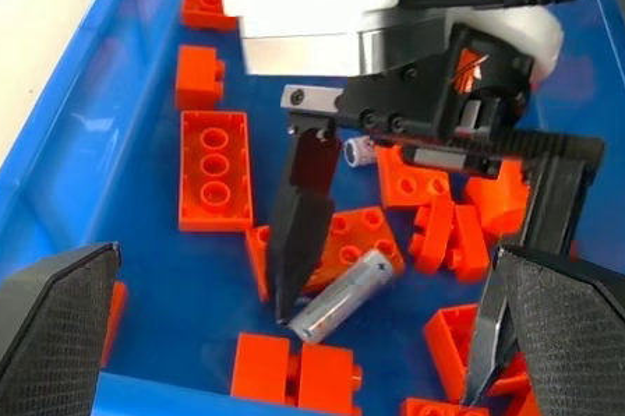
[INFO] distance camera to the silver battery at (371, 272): 207 millimeters
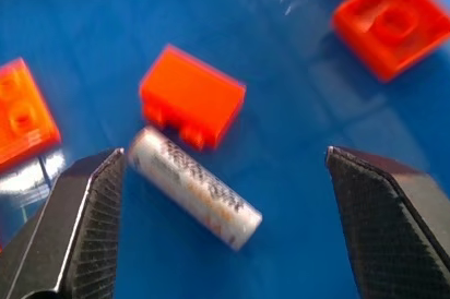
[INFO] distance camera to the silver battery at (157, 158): 135 millimeters
